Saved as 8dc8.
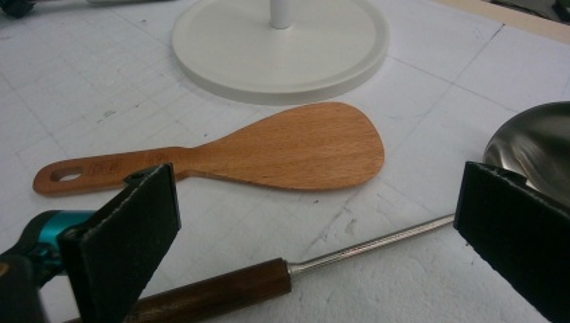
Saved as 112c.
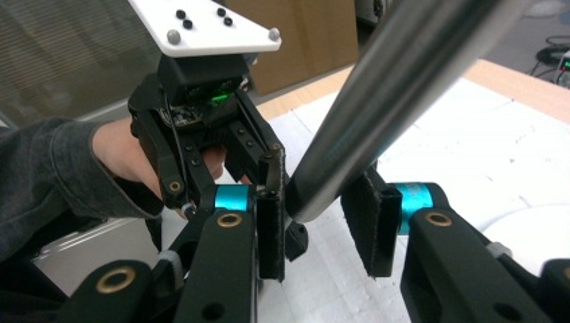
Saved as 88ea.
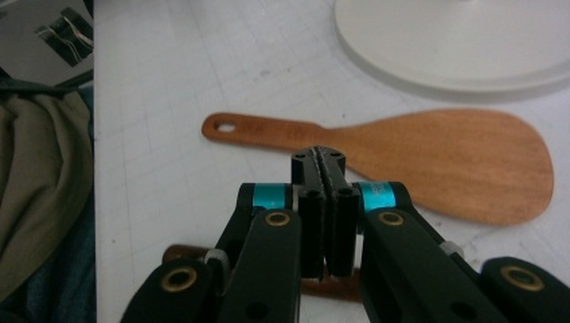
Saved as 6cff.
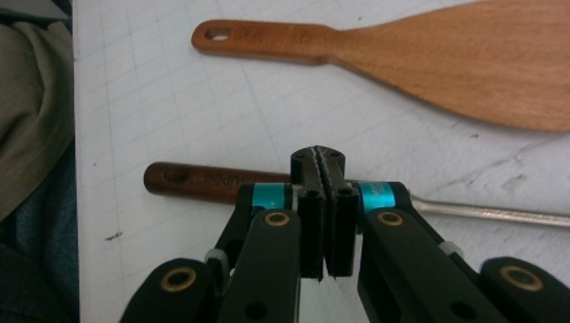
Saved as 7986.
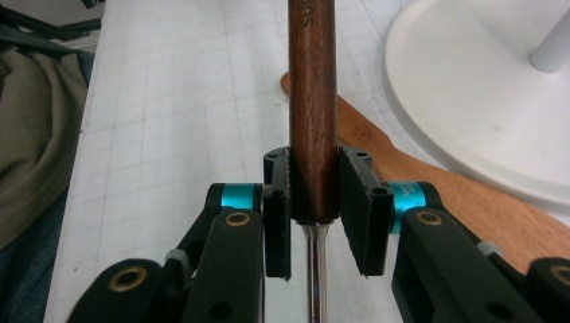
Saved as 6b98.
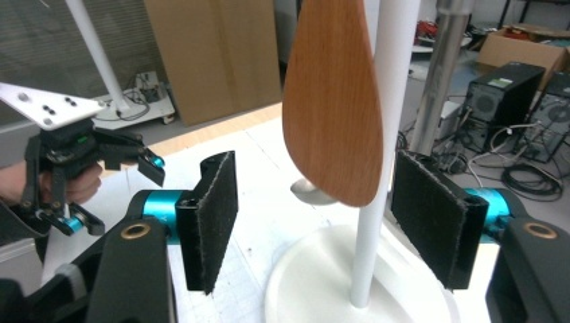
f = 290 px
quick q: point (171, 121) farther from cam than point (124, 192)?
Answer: yes
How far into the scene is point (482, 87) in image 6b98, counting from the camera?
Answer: 138.5 centimeters
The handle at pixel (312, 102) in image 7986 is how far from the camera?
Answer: 10.0 centimeters
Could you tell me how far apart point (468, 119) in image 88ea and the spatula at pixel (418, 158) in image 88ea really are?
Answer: 4.1 centimeters
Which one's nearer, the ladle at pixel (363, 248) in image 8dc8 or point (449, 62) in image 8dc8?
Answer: the ladle at pixel (363, 248) in image 8dc8
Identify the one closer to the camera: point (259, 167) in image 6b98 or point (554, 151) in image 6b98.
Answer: point (259, 167) in image 6b98
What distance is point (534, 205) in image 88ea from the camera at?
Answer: 14.8 centimeters
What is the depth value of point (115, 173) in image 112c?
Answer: 26.1 centimeters
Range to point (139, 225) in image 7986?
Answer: 18.1 centimeters
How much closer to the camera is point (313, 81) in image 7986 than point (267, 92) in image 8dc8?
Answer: 12.3 centimeters
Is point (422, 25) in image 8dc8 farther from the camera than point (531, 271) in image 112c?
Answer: yes
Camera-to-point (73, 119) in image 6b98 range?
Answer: 29.1 centimeters
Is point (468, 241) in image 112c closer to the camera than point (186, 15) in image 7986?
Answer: yes
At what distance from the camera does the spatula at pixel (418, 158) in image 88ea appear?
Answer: 17.5 centimeters
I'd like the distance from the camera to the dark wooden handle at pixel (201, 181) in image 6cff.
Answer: 13.9 centimeters
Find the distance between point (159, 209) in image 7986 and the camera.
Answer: 18.5 centimeters
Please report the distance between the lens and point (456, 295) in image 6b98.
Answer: 31.3 centimeters
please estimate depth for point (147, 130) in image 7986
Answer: 21.6 centimeters
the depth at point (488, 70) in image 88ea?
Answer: 19.0 centimeters
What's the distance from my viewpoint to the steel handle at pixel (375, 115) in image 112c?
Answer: 6.4 centimeters
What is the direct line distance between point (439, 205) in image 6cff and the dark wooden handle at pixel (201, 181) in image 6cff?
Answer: 10.7 centimeters
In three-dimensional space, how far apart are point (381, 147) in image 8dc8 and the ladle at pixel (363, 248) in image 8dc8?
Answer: 6.8 centimeters
